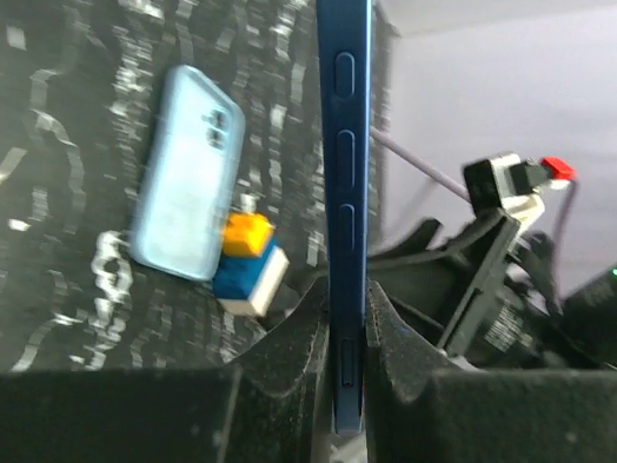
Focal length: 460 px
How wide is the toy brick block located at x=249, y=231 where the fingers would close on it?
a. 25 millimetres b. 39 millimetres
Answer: b.
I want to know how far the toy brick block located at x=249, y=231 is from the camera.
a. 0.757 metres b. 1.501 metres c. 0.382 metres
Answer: c.
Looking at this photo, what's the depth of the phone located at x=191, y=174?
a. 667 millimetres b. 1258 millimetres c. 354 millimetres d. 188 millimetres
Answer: c.
